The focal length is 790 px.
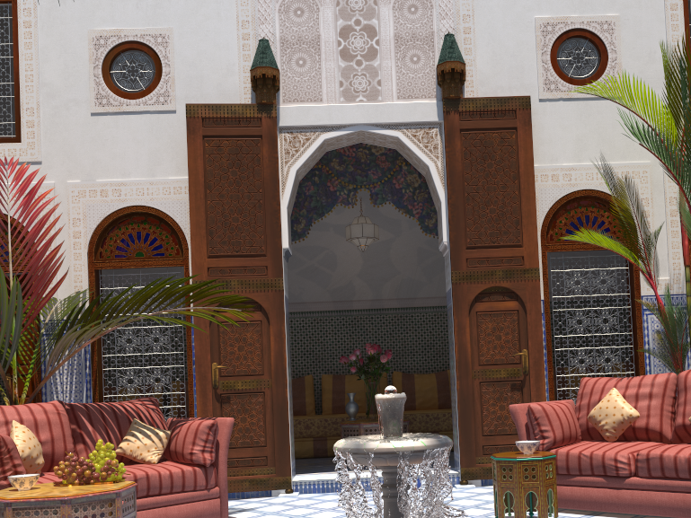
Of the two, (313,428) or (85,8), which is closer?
(85,8)

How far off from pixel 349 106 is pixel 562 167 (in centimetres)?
146

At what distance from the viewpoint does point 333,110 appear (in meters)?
5.32

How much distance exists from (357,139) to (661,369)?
2.54 meters

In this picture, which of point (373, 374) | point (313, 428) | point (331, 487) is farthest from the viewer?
point (313, 428)

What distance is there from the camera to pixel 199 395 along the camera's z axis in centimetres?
493

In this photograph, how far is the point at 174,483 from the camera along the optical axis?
3.81m

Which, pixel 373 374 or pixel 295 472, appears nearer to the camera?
pixel 295 472

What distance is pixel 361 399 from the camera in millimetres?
7005

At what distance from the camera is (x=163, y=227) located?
525cm

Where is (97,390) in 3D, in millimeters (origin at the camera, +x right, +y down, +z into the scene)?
(-1586, 848, 5057)

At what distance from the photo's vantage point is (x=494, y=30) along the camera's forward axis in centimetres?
541

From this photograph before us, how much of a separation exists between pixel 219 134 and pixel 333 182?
0.84 m

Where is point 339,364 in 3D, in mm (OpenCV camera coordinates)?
(-59, 996, 7347)

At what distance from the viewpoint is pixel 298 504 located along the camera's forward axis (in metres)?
4.48

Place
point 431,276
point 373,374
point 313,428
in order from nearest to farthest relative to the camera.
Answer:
point 373,374, point 313,428, point 431,276

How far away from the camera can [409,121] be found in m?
5.30

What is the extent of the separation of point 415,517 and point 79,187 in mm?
3515

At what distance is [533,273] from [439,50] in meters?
1.60

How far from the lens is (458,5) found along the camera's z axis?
5435 mm

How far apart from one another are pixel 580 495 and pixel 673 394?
752 mm

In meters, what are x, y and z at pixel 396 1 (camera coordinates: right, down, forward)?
(0.35, -1.69, 5.45)
